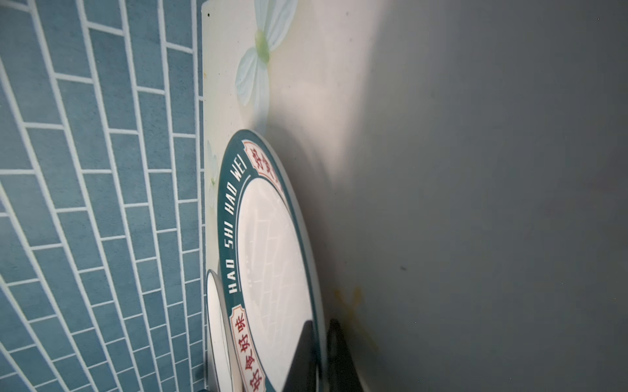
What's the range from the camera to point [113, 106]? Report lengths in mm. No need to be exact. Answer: roughly 334 mm
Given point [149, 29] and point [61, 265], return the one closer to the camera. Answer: point [149, 29]
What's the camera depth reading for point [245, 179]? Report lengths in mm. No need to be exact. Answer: roughly 162 mm
